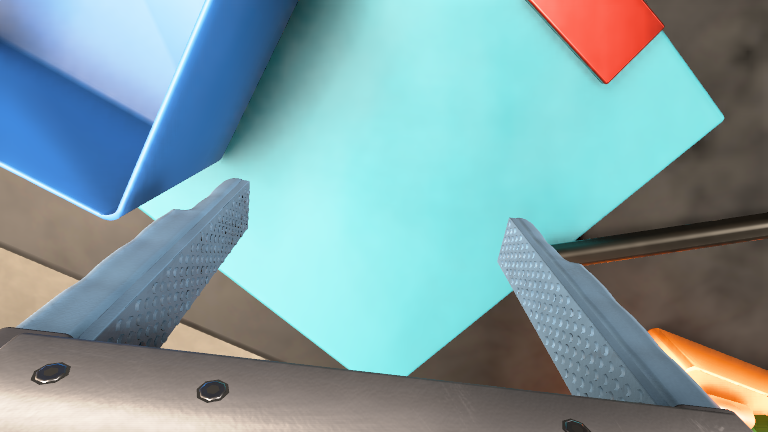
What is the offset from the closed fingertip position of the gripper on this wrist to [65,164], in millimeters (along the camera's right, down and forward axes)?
(-156, -29, 10)

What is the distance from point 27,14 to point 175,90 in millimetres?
201

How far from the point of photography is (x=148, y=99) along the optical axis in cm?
30.9

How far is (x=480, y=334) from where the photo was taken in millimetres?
395

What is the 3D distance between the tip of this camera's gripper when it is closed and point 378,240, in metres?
0.144

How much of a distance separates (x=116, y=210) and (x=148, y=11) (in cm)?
16.2

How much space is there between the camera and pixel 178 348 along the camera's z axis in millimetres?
1333

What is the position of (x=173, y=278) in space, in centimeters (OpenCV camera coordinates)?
(-6.1, 1.8, 12.7)

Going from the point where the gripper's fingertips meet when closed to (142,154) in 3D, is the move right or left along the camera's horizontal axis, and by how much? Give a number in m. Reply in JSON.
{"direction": "left", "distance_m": 0.103}

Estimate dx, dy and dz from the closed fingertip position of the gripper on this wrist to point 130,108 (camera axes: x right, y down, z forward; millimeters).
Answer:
(-176, -79, 102)

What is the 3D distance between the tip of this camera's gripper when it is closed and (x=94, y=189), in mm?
139

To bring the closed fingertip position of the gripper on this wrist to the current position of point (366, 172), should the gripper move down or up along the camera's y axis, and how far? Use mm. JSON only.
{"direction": "up", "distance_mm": 36}

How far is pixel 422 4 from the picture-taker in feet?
0.955

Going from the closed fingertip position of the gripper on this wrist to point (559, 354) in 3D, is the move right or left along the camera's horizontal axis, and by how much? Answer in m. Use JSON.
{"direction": "right", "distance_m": 0.060}

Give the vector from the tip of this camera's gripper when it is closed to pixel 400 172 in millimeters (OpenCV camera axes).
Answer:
(15, -36, 124)

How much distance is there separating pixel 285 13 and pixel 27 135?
155 millimetres

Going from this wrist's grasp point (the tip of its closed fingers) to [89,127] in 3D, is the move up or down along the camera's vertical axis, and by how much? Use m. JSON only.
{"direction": "up", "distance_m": 0.056}

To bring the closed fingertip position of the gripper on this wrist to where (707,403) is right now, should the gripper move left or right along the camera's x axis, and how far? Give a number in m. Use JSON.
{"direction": "right", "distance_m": 0.076}

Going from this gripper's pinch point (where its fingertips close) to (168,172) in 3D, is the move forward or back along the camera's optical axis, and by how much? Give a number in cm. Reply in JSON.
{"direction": "forward", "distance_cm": 2.2}

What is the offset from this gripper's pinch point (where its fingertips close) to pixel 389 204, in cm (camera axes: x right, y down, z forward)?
(0.7, -1.2, 13.3)
